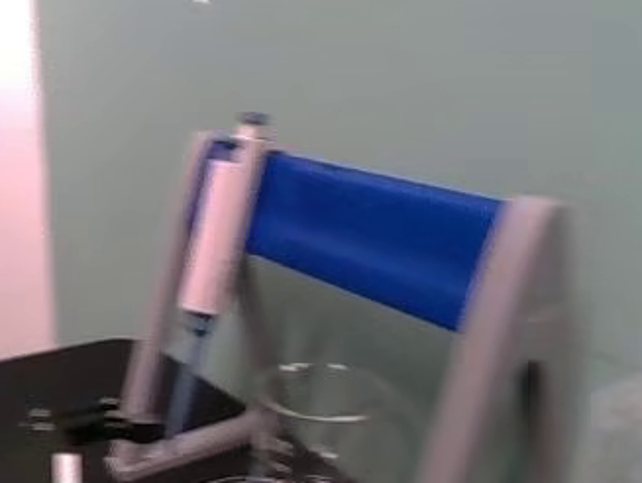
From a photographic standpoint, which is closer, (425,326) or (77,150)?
(425,326)

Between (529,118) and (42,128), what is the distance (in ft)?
2.533

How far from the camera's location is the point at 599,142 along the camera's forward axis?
1.498 ft

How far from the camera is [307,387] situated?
0.566 metres

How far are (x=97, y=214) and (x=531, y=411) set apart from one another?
2.217 ft

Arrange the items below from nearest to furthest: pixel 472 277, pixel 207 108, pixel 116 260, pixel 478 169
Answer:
pixel 472 277, pixel 478 169, pixel 207 108, pixel 116 260

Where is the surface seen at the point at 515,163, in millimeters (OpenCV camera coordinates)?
(116, -45, 499)

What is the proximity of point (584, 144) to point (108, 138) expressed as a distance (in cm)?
60.3

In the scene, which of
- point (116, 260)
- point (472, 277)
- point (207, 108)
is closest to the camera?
point (472, 277)

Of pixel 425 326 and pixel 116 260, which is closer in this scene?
pixel 425 326

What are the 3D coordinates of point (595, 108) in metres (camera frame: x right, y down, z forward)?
(0.148, -0.071, 0.457)

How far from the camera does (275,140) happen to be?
2.203ft

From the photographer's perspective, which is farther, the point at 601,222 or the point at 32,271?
the point at 32,271

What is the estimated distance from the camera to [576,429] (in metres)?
0.477

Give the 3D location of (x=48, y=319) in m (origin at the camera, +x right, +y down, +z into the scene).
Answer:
(-0.420, 0.118, 1.146)

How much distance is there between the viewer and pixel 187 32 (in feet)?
2.475

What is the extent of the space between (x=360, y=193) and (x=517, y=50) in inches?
4.97

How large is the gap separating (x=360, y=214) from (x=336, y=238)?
0.022m

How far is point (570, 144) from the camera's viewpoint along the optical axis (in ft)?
1.541

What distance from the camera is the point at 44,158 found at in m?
1.071

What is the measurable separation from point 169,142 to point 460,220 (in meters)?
0.464

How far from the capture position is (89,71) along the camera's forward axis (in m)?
0.924

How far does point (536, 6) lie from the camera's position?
47.7 cm
